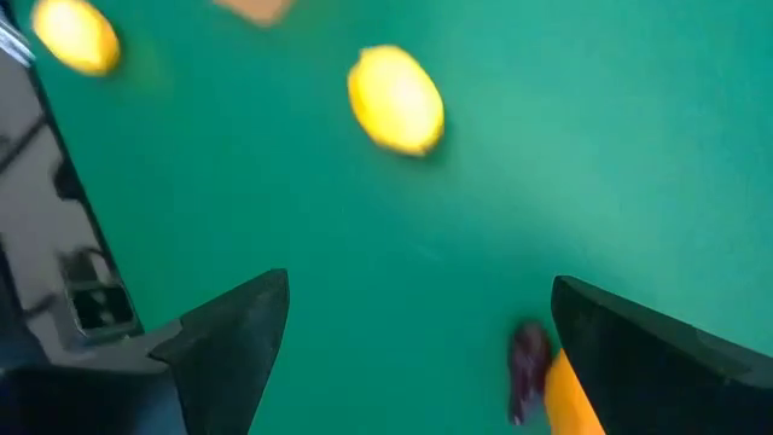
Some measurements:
How far and in which direction is the lemon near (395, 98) from the gripper's fingertips? Give it as x, y, z in centimetres using camera axes x right, y down, z forward. Answer: [-0.7, -8.6, 10.8]
Suppose the fingertips of the gripper sit at the origin. Along the camera axes, x right, y down, z forward, where is the dark purple eggplant, in centimetres? Answer: [6.4, 5.4, 9.7]
